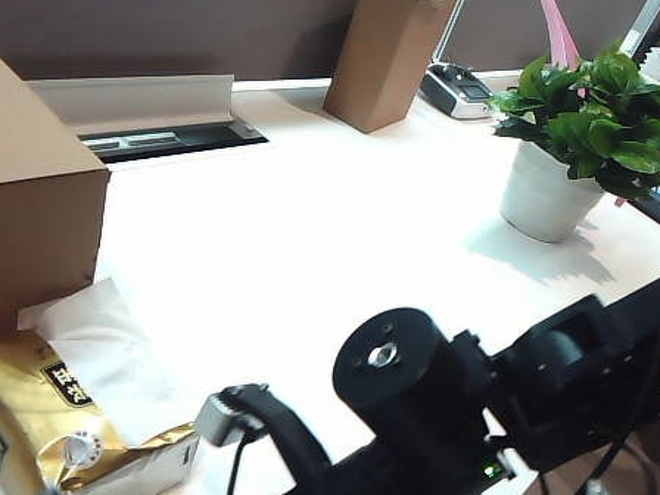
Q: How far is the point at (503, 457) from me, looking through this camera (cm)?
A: The camera is 34.8 cm from the point at (503, 457).
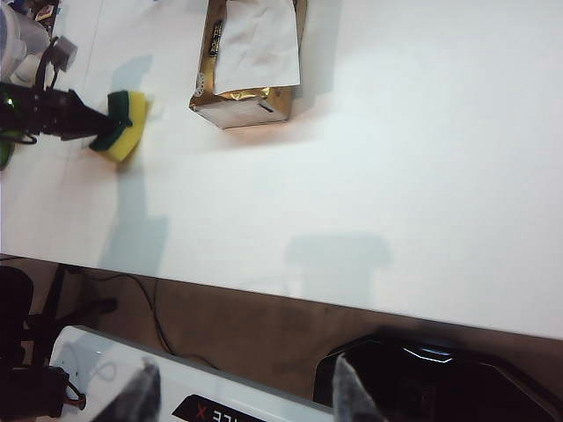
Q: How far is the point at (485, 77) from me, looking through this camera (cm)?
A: The camera is 30.7 cm from the point at (485, 77).
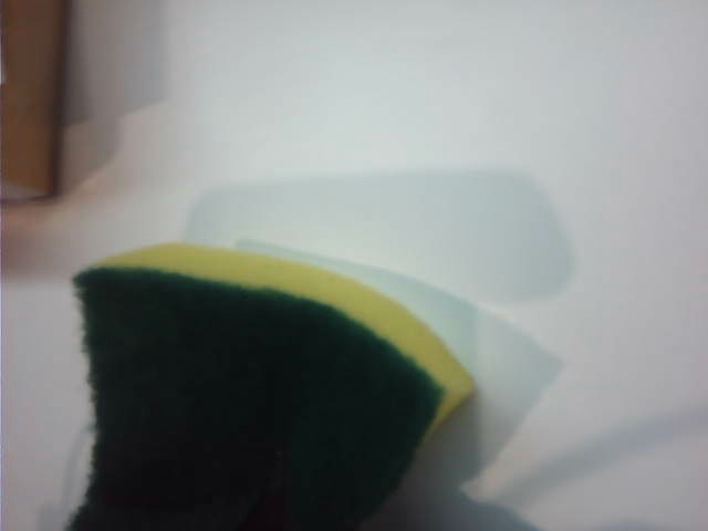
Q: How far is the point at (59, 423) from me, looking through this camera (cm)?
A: The camera is 13.7 cm from the point at (59, 423).
